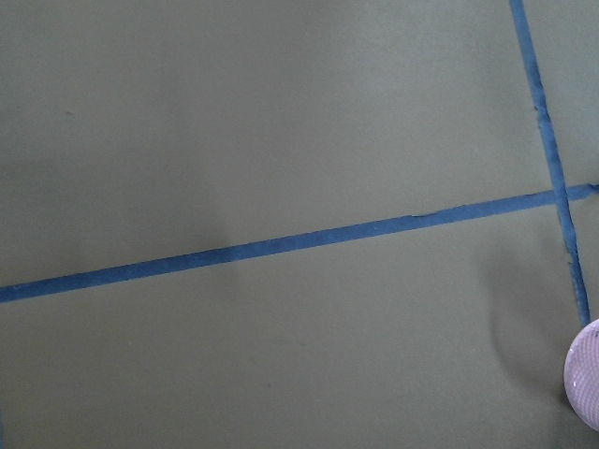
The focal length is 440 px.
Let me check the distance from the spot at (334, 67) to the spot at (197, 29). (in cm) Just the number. 9.8
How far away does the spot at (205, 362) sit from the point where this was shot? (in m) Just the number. 0.286
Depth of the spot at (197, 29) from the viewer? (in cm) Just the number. 29.9
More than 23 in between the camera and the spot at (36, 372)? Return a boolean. false
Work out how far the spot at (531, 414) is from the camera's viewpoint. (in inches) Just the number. 11.7
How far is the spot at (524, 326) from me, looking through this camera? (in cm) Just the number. 30.2
